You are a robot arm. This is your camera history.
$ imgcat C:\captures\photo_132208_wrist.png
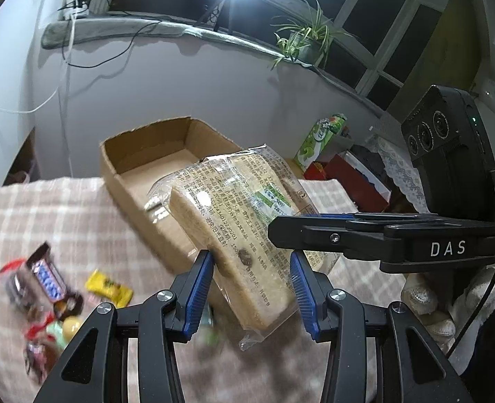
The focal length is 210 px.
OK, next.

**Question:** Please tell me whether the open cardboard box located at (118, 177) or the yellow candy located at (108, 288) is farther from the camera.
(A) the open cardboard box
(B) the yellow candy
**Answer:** (A)

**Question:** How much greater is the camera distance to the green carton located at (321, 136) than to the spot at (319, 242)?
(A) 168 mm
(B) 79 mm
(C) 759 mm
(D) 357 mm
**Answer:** (C)

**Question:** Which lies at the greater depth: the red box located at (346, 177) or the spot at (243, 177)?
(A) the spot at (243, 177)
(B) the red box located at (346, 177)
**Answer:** (B)

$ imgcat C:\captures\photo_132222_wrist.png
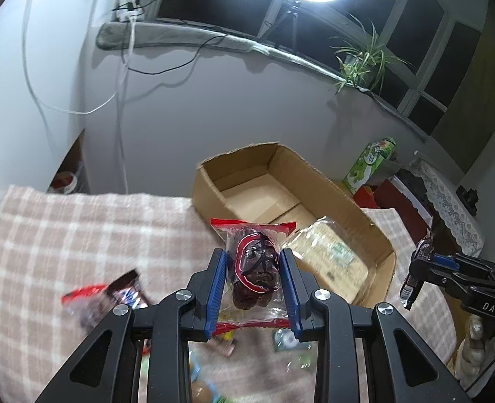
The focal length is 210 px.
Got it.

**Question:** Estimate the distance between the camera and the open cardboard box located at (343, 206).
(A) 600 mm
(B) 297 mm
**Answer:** (B)

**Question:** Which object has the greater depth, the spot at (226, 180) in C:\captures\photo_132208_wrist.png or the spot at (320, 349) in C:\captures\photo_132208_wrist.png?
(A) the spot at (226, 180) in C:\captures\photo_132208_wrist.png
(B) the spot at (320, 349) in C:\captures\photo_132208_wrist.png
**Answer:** (B)

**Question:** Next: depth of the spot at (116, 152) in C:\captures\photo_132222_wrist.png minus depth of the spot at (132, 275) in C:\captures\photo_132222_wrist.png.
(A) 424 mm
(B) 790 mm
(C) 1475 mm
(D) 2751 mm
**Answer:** (A)

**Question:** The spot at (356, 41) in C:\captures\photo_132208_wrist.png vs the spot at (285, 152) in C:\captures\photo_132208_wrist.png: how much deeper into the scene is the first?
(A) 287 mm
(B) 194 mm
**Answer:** (A)

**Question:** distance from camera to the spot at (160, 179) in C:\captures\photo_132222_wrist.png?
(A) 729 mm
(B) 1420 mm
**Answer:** (A)

